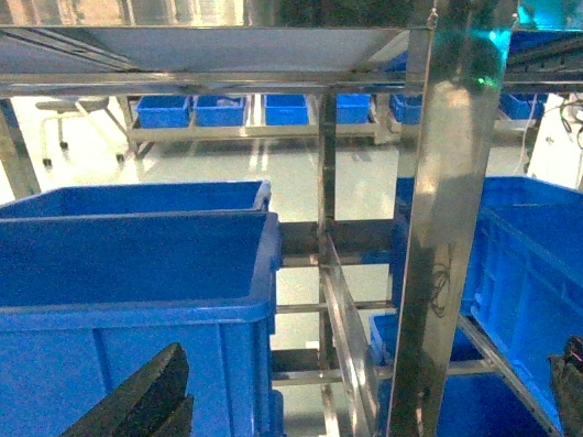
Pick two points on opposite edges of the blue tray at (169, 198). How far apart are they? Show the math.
True size: about 47.9 cm
Edges: (5, 203), (270, 195)
Apparent size = sqrt((270 - 5)^2 + (203 - 195)^2) = 265 px
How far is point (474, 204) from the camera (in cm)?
24.0
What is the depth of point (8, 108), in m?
0.85
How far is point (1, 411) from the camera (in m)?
0.38
